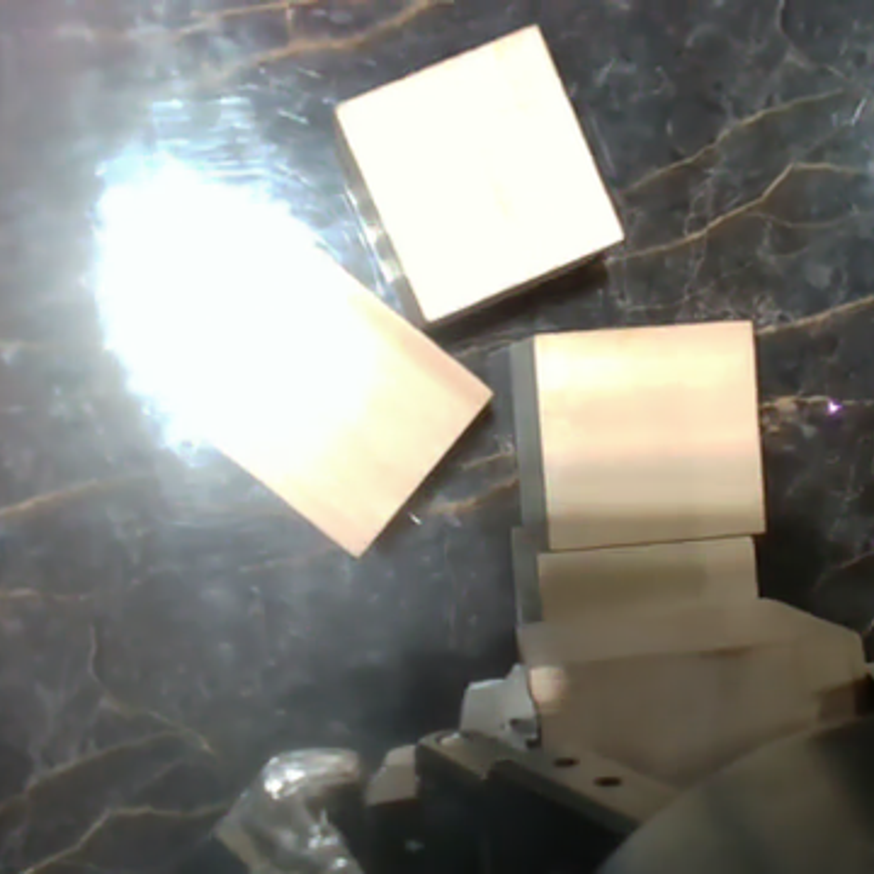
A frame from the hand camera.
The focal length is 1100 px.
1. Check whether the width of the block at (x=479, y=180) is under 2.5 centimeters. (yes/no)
No
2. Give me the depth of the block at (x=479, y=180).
Approximately 29.0 centimeters
